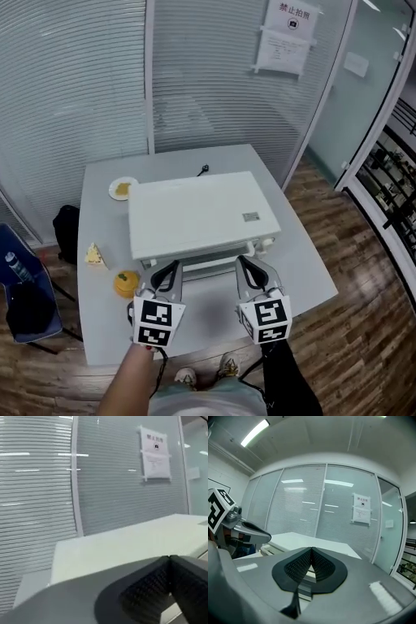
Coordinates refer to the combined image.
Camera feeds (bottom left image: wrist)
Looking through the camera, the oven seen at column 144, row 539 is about 26.8 centimetres away.
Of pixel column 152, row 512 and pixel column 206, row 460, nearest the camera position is pixel column 152, row 512.
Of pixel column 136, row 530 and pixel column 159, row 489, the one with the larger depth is pixel column 159, row 489.
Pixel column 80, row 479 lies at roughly 84.5 centimetres from the camera.
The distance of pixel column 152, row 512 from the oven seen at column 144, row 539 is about 83.2 centimetres.
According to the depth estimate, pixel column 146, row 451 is 94.7 centimetres from the camera.
